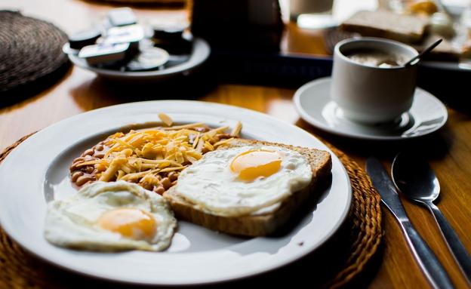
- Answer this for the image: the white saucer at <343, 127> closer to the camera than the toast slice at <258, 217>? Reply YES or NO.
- NO
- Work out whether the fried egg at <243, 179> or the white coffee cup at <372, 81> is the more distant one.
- The white coffee cup
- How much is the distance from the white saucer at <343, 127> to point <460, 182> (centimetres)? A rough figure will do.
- Approximately 12 centimeters
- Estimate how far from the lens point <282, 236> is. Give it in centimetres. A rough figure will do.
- Approximately 54 centimeters
